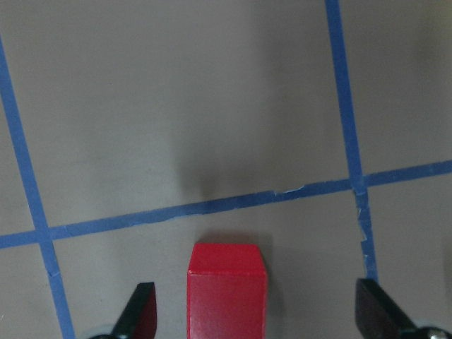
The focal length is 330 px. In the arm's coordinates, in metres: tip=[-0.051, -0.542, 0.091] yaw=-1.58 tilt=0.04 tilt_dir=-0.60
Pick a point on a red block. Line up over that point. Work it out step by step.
Red block: at (227, 277)
Spot straight below the gripper: (243, 238)
Offset right in the image ≈ -0.013 m
Offset up in the image ≈ -0.010 m
Image right, in the arm's axes = (cos(yaw), sin(yaw)) = (cos(-1.58), sin(-1.58)) = (-0.009, -1.000)
Image up, in the arm's axes = (-sin(yaw), cos(yaw)) = (1.000, -0.009)
Move = offset right × image right + offset up × image up = -0.013 × (-0.009, -1.000) + (-0.010) × (1.000, -0.009) = (-0.010, 0.013) m
Goal = tip + move = (-0.051, -0.542) + (-0.010, 0.013) = (-0.061, -0.529) m
Length of the move = √((-0.010)² + 0.013²) = 0.016 m
Already lined up (within 0.02 m)? 0.016 < 0.02, so yes
